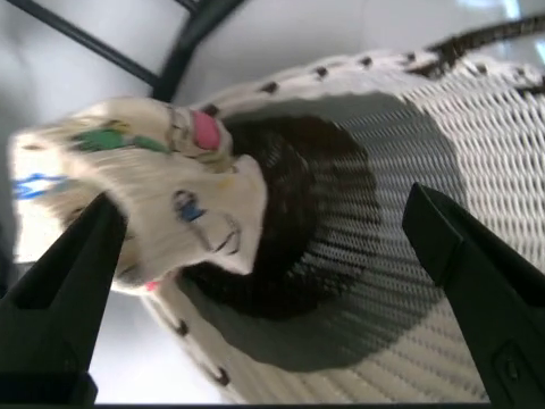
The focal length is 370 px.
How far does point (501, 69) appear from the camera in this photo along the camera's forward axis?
11.38 inches

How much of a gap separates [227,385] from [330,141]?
0.459 meters

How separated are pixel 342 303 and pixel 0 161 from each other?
0.557 meters

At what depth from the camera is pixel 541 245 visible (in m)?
0.471

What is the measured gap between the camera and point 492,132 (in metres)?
0.423

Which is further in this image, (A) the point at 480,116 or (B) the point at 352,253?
(B) the point at 352,253

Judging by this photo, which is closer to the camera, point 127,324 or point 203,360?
point 203,360

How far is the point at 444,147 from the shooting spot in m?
0.490

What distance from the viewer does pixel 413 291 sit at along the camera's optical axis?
553mm

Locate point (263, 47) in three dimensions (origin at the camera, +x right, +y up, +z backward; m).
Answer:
(-0.017, 0.291, -0.680)

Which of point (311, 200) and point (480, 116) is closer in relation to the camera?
point (480, 116)

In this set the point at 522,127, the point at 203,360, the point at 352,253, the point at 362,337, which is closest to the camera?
the point at 203,360

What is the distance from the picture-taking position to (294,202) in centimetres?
71.5

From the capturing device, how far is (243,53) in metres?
0.663

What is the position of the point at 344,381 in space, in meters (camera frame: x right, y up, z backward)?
(0.078, -0.192, -0.404)

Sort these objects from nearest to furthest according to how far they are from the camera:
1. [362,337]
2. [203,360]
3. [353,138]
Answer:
1. [203,360]
2. [362,337]
3. [353,138]

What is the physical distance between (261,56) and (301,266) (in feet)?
1.320

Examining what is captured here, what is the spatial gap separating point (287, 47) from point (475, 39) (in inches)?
19.79

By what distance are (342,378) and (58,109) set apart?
1.757 ft

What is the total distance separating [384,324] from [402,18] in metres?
0.659

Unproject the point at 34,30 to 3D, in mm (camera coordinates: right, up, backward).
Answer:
(-344, 253, -500)

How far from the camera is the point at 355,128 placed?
550mm

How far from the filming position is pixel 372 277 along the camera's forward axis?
617 mm
